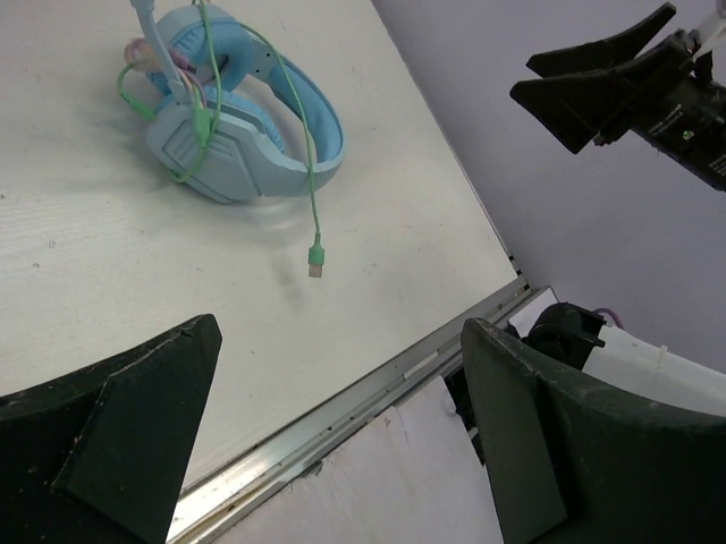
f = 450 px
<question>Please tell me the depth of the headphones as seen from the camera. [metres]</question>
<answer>0.37 m, roughly.</answer>
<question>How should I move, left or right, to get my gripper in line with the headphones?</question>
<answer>Left!</answer>
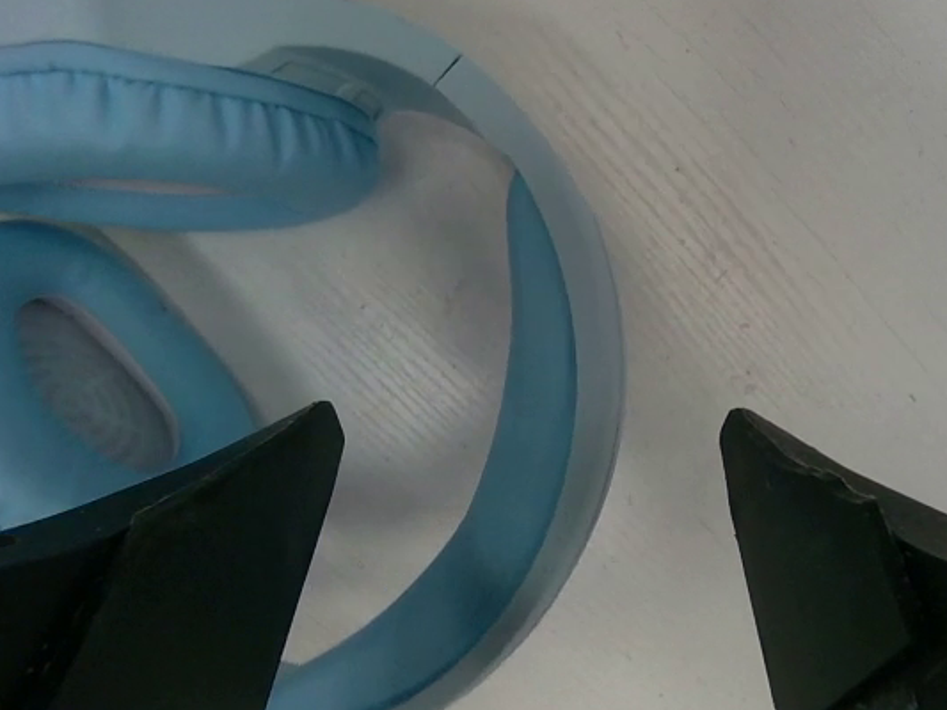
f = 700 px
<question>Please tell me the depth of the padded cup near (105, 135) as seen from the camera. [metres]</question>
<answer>0.14 m, roughly.</answer>
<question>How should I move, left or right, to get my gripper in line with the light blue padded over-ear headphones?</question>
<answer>Left!</answer>
